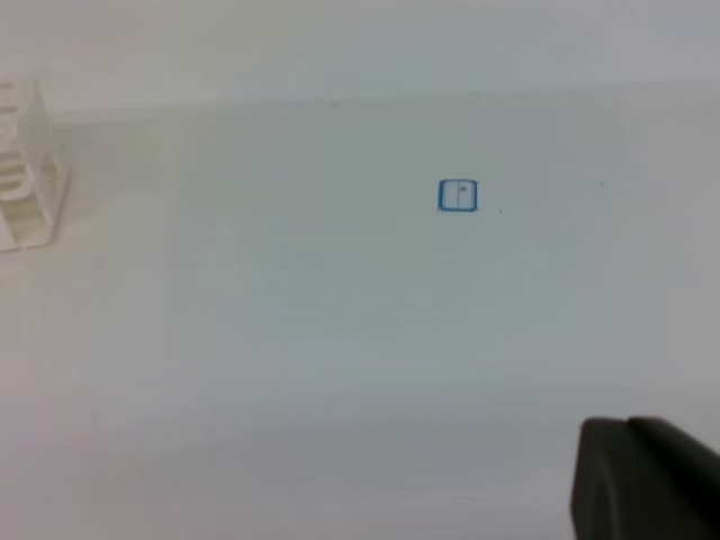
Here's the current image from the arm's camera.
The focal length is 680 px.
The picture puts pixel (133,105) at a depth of 56 centimetres.
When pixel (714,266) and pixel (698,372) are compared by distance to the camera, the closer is pixel (698,372).
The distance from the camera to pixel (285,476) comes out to 30 centimetres.
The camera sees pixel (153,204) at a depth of 46 centimetres.
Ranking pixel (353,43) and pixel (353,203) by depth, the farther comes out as pixel (353,43).
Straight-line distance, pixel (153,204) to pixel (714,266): 35 centimetres.
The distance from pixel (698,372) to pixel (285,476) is 21 centimetres.
